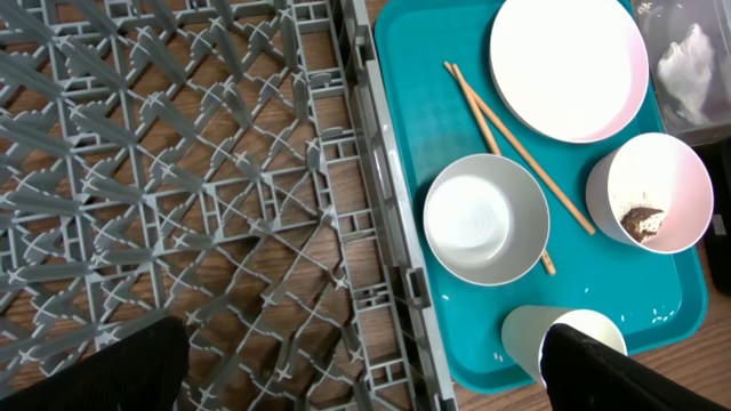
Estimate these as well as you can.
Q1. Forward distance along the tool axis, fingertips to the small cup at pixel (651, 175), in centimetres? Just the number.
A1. 30.1

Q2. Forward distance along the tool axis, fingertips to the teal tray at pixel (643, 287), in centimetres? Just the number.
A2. 25.1

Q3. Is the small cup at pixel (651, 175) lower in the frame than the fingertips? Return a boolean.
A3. false

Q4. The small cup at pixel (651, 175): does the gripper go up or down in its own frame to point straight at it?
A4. down

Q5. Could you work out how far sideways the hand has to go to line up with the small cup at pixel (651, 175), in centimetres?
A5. 30.8 to the right

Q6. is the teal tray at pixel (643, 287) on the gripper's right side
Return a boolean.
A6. true

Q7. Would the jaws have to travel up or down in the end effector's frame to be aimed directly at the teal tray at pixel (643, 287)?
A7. down

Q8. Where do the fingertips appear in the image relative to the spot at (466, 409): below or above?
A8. above

